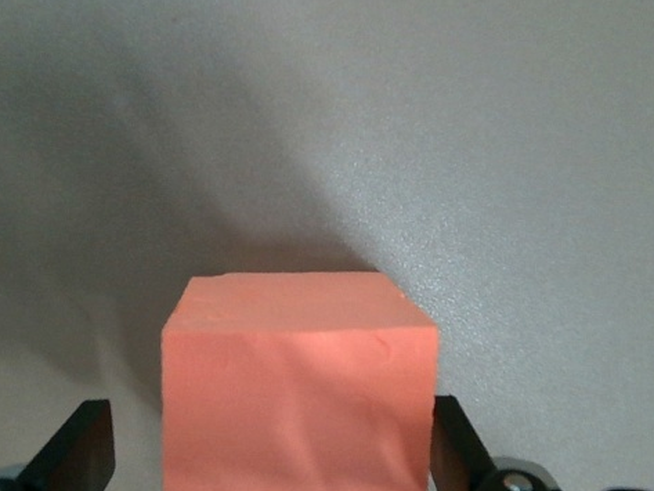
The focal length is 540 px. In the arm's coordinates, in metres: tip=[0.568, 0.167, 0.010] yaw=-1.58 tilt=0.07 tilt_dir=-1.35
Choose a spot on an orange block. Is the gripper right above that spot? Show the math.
Orange block: pixel (299, 376)
Where the gripper would land: (272, 404)
Error right in the image ≈ 0.007 m
Error up in the image ≈ 0.028 m
Image right, in the arm's axes = (cos(yaw), sin(yaw)) = (cos(-1.58), sin(-1.58)) = (-0.009, -1.000)
Image up, in the arm's axes = (-sin(yaw), cos(yaw)) = (1.000, -0.009)
Move = error right * image right + error up * image up = 0.007 * (-0.009, -1.000) + 0.028 * (1.000, -0.009) = (0.028, -0.007) m
New position = tip + move = (0.568, 0.167) + (0.028, -0.007) = (0.596, 0.160) m
Length of the move = sqrt(0.028^2 + (-0.007)^2) = 0.029 m
Lined up (within 0.02 m)? 0.029 >= 0.02, so no
